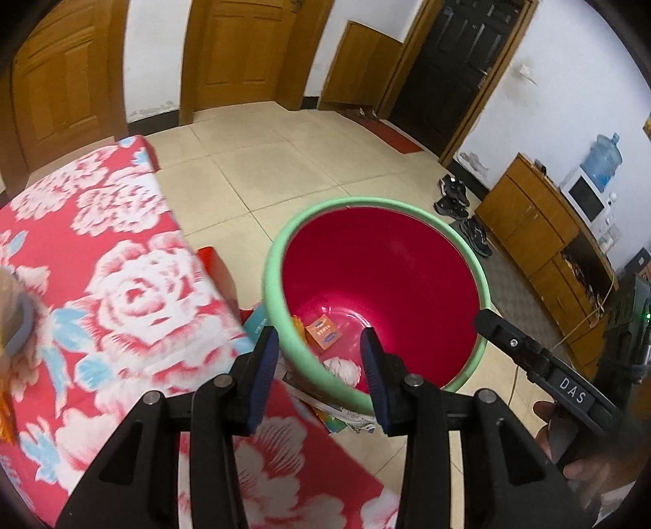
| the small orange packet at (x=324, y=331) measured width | 4.4 centimeters |
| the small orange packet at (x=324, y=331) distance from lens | 40.4 centimeters |
